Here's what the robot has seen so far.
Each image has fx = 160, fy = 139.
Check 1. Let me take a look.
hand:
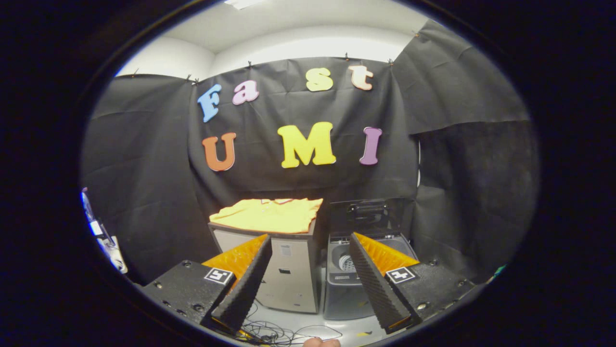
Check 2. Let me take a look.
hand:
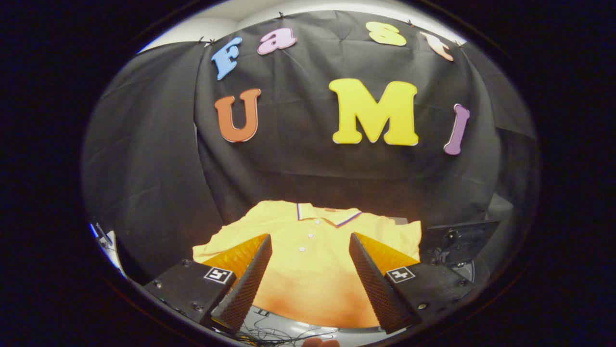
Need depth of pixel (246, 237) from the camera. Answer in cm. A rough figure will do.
26 centimetres

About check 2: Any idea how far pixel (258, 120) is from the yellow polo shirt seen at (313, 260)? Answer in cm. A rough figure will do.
69 centimetres

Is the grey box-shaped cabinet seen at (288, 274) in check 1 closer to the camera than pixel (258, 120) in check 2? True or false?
True

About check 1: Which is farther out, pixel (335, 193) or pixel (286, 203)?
Pixel (335, 193)

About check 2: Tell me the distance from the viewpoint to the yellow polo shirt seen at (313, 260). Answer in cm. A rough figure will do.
21 centimetres

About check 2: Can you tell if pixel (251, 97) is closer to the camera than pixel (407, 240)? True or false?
False

